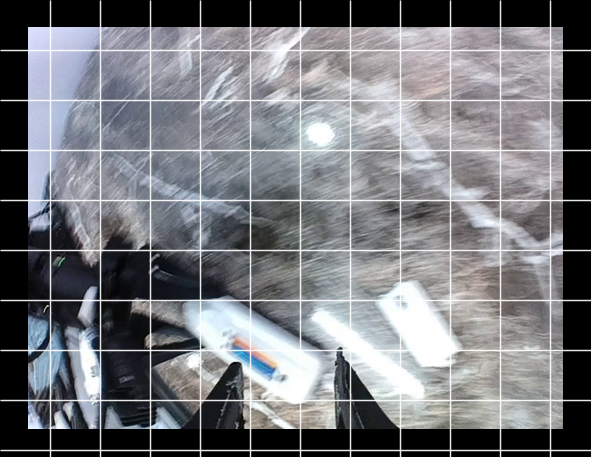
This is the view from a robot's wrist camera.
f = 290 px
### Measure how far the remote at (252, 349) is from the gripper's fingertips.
approx 11.7 cm

